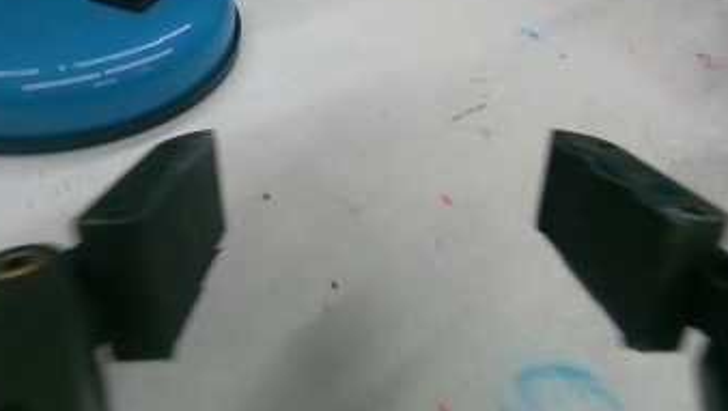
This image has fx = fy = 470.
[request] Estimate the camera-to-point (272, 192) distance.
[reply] roughly 6.2 in
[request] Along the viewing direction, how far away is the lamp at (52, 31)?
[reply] roughly 6.1 in
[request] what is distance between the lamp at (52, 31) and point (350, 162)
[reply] roughly 4.4 in
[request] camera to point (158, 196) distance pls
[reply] roughly 2.9 in
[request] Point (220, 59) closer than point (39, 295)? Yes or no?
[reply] no
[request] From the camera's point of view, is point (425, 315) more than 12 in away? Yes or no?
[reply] no
